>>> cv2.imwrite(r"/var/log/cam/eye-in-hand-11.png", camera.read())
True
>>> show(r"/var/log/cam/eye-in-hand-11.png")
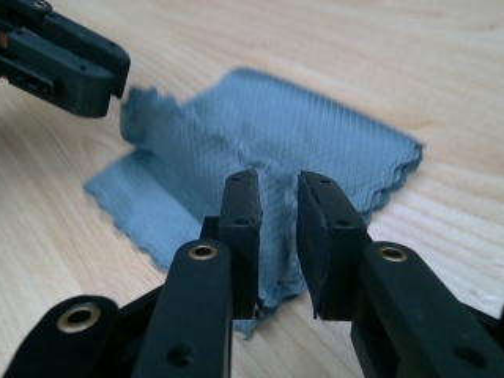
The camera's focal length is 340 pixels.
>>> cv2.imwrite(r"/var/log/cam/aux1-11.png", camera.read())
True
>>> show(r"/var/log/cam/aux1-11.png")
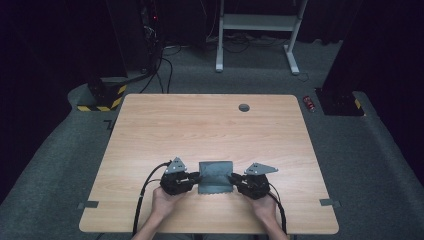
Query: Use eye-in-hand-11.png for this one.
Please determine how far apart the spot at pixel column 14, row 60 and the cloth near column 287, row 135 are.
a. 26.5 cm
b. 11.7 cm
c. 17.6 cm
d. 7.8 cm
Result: b.
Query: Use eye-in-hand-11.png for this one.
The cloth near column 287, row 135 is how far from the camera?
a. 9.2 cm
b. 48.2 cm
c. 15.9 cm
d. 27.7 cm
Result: c.
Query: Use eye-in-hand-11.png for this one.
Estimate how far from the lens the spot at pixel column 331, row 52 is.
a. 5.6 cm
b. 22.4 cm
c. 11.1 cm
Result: b.
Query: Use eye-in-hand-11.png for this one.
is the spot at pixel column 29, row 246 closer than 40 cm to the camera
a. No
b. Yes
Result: b.
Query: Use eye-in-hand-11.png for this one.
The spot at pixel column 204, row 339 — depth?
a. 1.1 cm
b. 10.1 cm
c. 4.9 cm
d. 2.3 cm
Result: c.
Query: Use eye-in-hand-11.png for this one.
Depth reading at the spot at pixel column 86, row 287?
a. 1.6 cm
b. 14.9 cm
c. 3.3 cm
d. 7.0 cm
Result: b.
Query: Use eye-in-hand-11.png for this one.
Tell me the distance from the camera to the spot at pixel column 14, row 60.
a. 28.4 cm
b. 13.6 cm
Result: b.
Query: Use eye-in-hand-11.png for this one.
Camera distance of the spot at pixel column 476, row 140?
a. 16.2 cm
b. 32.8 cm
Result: a.
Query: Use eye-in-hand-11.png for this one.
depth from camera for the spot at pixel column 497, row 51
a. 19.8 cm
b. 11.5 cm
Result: a.
